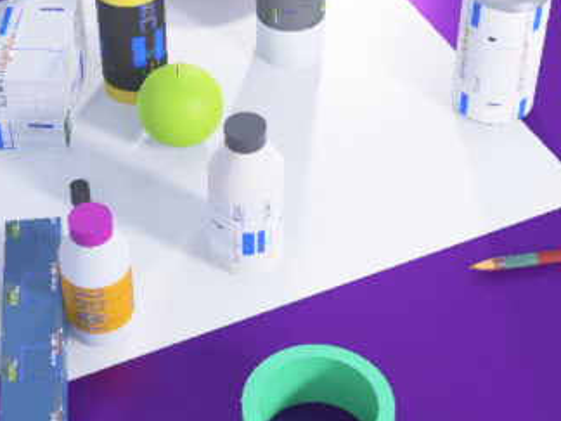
Along the viewing direction, how far away is point (9, 16)?
=> I'd estimate 1095mm.
Camera distance of point (128, 356)?
=> Depth: 946mm.
Can you tell how far point (179, 250) is from the camera?
=> Close to 1018mm.
Estimate depth: point (12, 120).
=> Roughly 1070mm.
Give the depth of point (480, 49) relative to the camera.
=> Maybe 1070mm.
